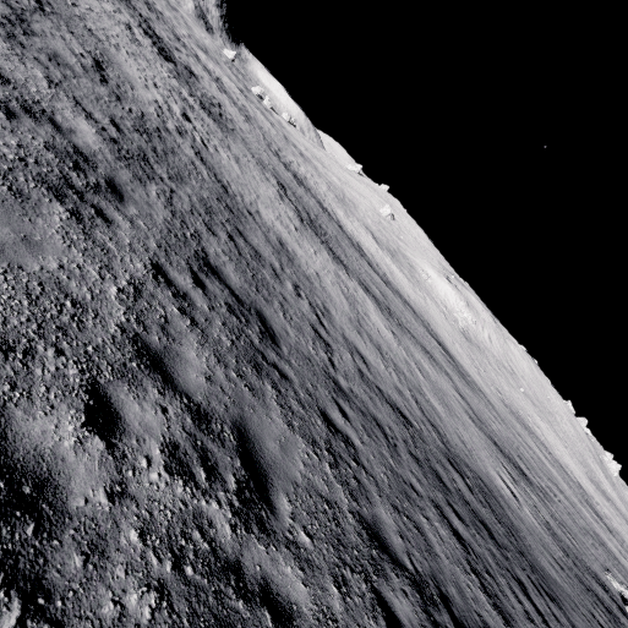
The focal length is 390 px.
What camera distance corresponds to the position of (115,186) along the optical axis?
741 cm

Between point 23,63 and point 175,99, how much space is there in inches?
457

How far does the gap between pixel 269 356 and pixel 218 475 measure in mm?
3504

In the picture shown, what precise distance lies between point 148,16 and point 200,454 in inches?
1745

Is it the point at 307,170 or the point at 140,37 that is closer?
the point at 140,37

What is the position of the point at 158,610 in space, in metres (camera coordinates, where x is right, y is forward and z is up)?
(-1.08, 2.77, -2.03)

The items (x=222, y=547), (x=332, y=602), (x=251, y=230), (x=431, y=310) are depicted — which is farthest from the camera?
(x=431, y=310)

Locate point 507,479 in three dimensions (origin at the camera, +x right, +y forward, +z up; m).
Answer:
(9.19, 19.51, -7.81)

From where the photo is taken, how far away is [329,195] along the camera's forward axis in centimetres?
5484

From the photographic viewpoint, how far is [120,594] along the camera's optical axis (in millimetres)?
2646

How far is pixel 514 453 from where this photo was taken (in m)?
28.3

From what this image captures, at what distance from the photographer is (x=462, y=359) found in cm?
4633

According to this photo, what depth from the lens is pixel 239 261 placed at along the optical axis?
10.3 metres

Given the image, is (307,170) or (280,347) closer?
(280,347)

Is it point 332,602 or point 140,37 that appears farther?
point 140,37

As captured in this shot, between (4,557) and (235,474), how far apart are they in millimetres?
2363

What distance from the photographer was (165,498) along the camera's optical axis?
11.4ft

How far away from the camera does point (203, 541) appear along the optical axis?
3.49m

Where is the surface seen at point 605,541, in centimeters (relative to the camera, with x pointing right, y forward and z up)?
(2492, 3569, -1939)

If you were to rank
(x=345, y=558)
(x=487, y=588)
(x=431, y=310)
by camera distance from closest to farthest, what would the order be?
(x=345, y=558)
(x=487, y=588)
(x=431, y=310)

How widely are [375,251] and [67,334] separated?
161ft

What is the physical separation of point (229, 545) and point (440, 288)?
65.4 metres

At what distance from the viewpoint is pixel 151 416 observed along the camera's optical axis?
4.00 meters
